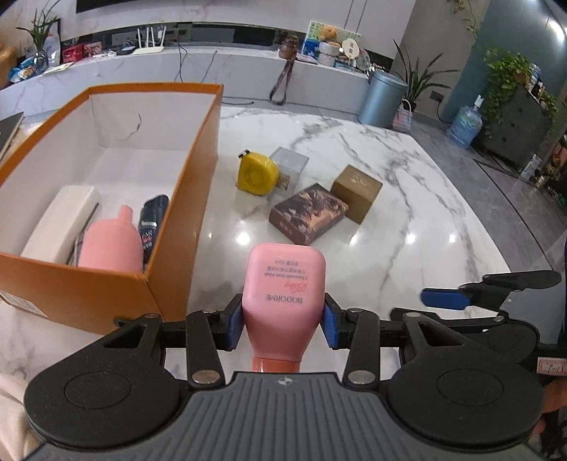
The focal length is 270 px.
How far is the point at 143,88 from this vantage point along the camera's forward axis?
0.29 m

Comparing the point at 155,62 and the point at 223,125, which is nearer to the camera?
the point at 223,125

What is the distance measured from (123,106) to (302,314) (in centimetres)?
37.9

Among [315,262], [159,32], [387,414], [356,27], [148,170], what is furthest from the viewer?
[356,27]

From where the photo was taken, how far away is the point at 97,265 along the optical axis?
15.8 centimetres

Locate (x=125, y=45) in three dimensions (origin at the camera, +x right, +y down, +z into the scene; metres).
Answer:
(-1.085, -1.312, 1.202)

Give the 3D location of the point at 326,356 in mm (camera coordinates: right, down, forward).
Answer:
(39, 110, 227)

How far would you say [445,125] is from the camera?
219.1cm

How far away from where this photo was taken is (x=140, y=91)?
0.953 ft

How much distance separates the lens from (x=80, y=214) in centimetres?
22.8

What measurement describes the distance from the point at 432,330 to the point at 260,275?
0.272 ft

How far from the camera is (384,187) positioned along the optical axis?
17.04 inches

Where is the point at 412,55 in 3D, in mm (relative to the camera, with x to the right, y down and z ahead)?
(1055, -1500, 1616)

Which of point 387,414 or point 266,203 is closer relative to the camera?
point 387,414

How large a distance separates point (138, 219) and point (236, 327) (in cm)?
23.3

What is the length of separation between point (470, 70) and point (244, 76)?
2.12 metres

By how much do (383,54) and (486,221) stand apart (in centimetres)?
146.3

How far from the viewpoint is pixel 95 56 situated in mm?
1132

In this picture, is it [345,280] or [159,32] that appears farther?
[159,32]

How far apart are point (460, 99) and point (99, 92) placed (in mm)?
2867

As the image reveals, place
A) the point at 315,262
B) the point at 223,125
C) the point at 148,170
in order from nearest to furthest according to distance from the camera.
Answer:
the point at 315,262
the point at 148,170
the point at 223,125

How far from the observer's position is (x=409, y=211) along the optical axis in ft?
1.33

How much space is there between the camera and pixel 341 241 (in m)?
0.33
